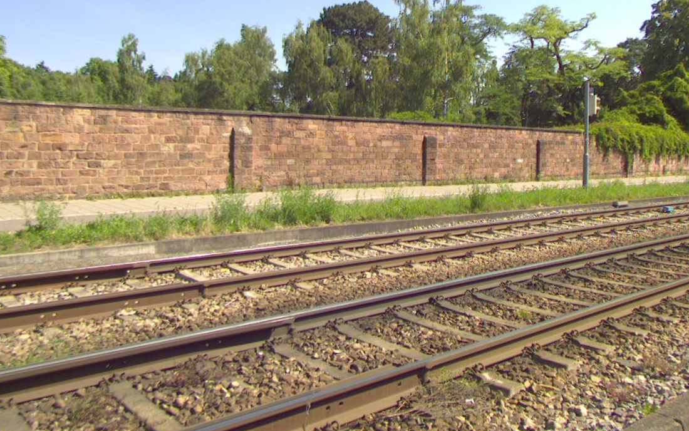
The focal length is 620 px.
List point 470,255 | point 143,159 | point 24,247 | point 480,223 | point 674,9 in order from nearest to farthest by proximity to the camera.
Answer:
1. point 24,247
2. point 470,255
3. point 480,223
4. point 143,159
5. point 674,9

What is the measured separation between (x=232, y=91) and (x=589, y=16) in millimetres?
36194

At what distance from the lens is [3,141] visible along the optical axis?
12.4 meters

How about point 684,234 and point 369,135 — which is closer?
point 684,234

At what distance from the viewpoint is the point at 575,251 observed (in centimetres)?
929

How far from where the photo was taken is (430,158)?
20901 millimetres

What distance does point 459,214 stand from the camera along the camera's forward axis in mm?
12736

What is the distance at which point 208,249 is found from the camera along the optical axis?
900 cm

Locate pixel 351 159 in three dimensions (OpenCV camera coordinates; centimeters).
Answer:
(19, -162, 1858)

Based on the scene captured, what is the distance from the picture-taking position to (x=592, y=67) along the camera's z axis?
49928 mm

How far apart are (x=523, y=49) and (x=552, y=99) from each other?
22.7ft

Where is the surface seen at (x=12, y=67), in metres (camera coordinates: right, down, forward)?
(-37.91, -16.16, 69.36)

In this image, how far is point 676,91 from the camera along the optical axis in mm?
36252

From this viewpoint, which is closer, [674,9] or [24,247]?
[24,247]

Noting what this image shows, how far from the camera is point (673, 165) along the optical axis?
112 ft

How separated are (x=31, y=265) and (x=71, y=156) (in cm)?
658

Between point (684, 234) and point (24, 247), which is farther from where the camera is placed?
point (684, 234)

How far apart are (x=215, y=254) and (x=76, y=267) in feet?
5.79

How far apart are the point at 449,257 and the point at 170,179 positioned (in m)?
8.32

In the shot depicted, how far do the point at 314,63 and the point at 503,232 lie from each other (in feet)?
146

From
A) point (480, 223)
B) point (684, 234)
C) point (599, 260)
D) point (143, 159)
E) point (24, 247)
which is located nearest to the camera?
point (24, 247)

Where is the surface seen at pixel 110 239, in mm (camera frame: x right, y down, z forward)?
(-3141, 304, 8373)

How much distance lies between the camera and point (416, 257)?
8.54 metres
